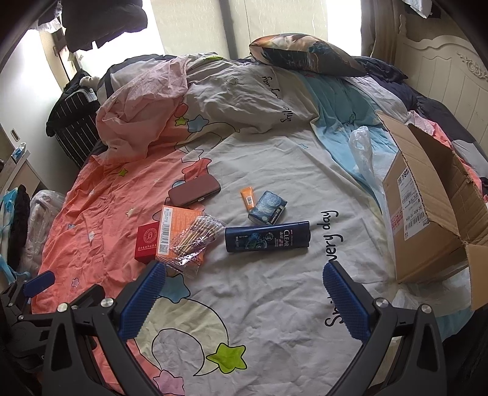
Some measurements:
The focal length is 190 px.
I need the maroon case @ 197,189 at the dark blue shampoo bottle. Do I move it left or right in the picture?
right
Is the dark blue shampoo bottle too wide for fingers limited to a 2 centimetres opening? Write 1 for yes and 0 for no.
1
